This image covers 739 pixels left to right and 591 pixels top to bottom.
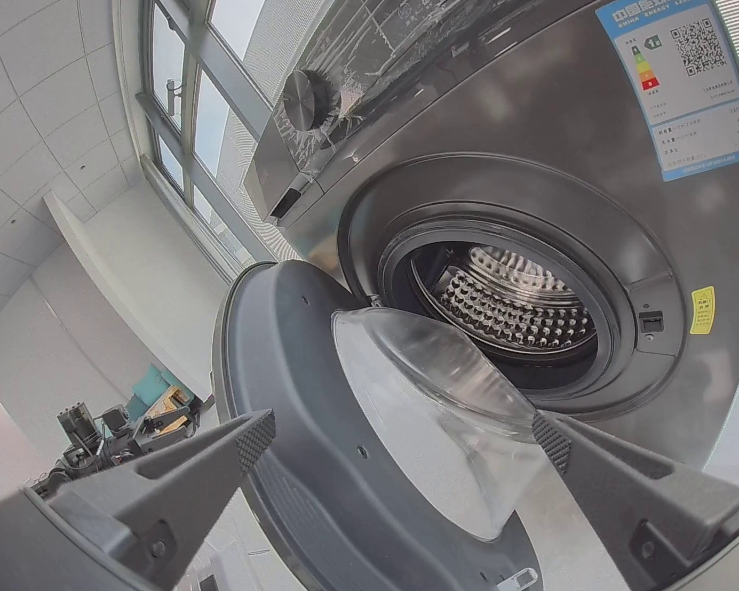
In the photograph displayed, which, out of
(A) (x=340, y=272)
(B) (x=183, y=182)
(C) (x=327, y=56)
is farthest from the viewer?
(B) (x=183, y=182)

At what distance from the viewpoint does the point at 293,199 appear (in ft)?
1.203

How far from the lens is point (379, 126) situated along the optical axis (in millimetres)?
200

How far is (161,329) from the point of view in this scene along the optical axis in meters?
2.534

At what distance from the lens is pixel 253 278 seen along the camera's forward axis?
0.285 m

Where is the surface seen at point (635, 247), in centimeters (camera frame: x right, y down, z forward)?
(18.7, -3.1, 14.2)

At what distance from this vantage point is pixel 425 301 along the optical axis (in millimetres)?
475

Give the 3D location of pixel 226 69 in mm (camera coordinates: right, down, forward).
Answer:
(-748, -1106, 1044)

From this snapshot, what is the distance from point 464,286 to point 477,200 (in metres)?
0.475

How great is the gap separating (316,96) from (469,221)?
175 millimetres

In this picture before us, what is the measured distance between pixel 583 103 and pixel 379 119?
14.7cm

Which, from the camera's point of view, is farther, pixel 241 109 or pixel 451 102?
pixel 241 109

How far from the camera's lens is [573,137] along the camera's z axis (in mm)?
123

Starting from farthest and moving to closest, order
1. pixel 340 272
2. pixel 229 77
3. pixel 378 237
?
pixel 229 77 > pixel 340 272 > pixel 378 237

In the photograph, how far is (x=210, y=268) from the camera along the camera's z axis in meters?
3.079

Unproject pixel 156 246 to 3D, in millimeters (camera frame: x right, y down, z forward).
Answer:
(-2419, -504, 2688)

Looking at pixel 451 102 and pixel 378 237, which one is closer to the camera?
pixel 451 102

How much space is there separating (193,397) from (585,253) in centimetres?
318.6

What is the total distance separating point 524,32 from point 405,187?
0.513ft

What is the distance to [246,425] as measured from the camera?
3.37 inches

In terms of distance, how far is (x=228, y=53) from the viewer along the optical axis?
3.366 ft

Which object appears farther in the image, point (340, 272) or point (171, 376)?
point (171, 376)

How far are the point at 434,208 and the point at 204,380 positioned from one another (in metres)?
3.268
